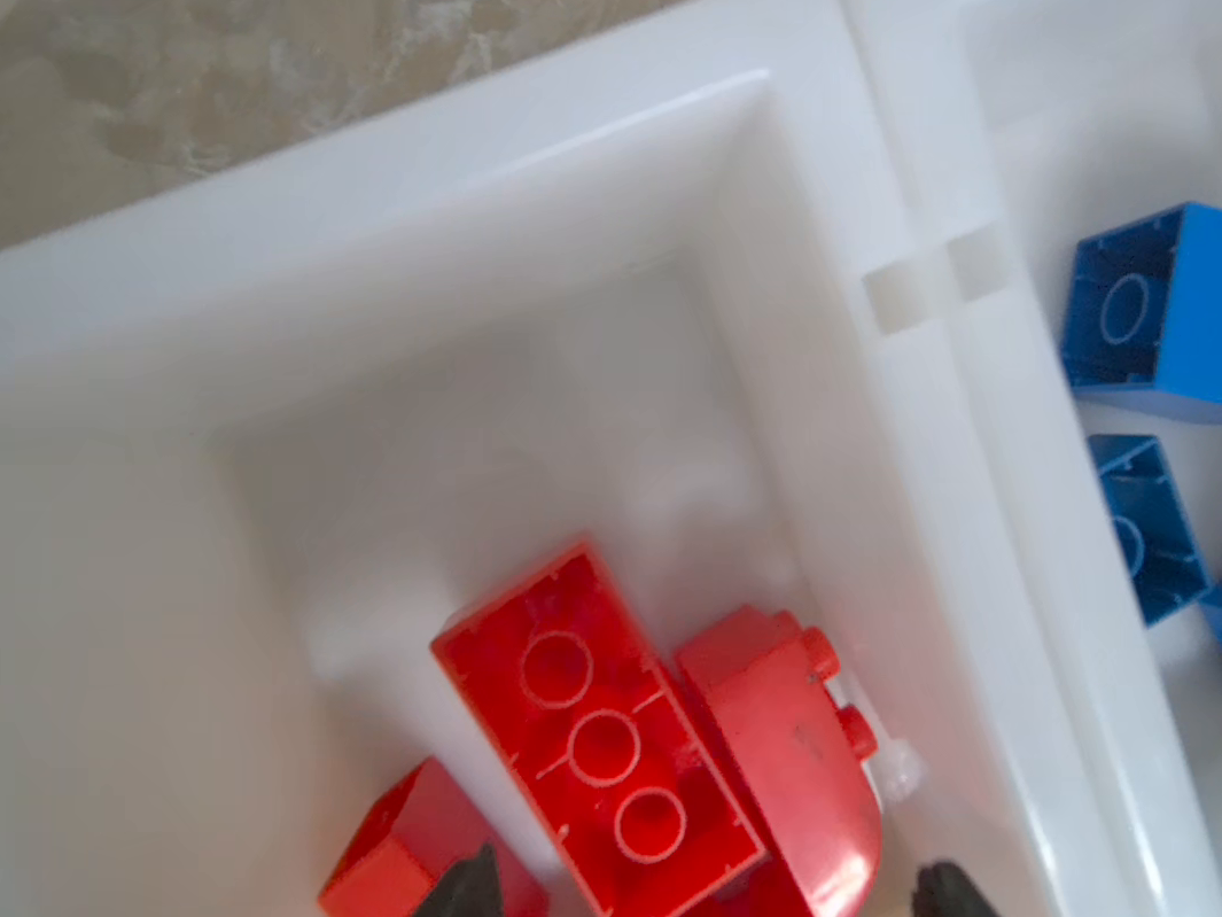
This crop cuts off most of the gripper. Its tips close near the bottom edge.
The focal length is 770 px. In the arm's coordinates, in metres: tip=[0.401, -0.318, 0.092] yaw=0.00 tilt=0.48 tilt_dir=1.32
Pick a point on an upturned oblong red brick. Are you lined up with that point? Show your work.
Upturned oblong red brick: pixel (600, 745)
Going straight down, the gripper lands at: (691, 775)
Error right in the image ≈ -0.016 m
Error up in the image ≈ 0.006 m
Image right, in the arm's axes = (cos(yaw), sin(yaw)) = (cos(0.00), sin(0.00)) = (1.000, 0.000)
Image up, in the arm's axes = (-sin(yaw), cos(yaw)) = (0.000, 1.000)
Move = error right × image right + error up × image up = -0.016 × (1.000, 0.000) + 0.006 × (0.000, 1.000) = (-0.016, 0.006) m
New position = tip + move = (0.401, -0.318) + (-0.016, 0.006) = (0.385, -0.312) m
Length of the move = √((-0.016)² + 0.006²) = 0.017 m
Lined up (within 0.02 m)? 0.017 < 0.02, so yes
